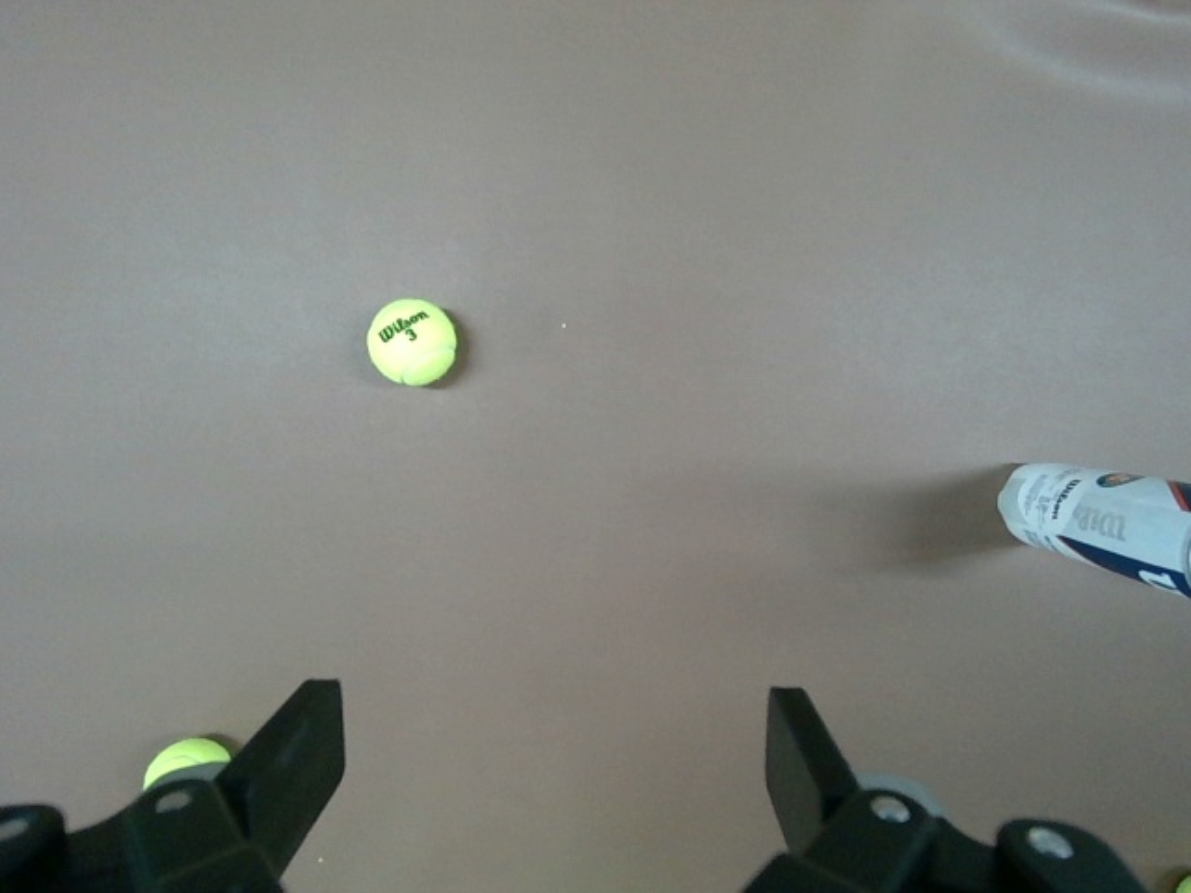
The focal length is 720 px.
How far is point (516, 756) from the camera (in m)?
0.647
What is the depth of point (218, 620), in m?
0.629
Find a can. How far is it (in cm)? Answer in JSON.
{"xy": [1119, 521], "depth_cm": 48.3}
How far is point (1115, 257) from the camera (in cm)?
61.9
